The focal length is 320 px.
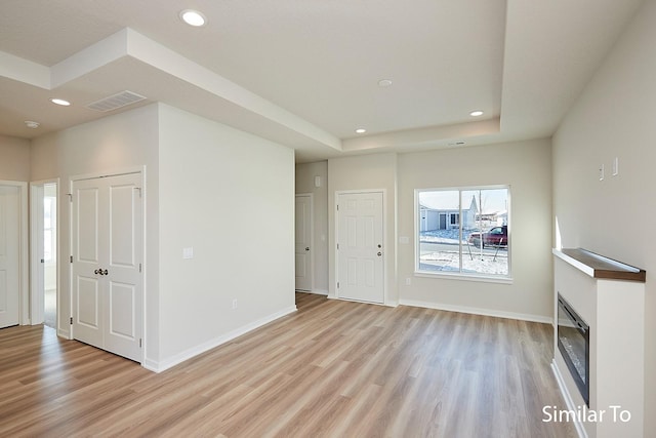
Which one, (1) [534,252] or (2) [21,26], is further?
(1) [534,252]

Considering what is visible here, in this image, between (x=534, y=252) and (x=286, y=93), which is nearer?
(x=286, y=93)

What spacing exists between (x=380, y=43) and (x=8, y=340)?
18.3 feet

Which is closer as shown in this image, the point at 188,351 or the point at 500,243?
the point at 188,351

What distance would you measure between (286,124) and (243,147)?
68 cm

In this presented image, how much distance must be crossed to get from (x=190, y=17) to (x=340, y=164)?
4.09 meters

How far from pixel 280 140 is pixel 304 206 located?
2.19 metres

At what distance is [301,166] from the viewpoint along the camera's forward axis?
22.1ft

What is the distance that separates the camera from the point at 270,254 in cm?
482

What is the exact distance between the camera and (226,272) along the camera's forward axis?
4.03 metres

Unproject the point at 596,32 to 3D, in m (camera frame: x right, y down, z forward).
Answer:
(1.73, -1.20, 2.04)

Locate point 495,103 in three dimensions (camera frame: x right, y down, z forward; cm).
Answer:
(204, -141, 386)

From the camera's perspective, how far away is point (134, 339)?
3.42 meters

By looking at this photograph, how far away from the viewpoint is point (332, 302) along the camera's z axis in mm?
5918

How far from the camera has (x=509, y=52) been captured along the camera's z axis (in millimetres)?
2316

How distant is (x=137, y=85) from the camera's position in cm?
282

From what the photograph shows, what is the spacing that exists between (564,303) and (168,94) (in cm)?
408

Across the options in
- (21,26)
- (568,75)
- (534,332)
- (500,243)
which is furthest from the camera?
(500,243)

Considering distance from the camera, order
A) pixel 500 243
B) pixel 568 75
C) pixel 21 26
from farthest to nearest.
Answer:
pixel 500 243
pixel 568 75
pixel 21 26

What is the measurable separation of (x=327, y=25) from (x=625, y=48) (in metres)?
1.95

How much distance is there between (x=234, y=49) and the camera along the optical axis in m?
2.61

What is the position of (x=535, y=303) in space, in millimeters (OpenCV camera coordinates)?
(3143, 1273, 4801)

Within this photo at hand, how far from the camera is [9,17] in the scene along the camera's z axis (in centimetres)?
216
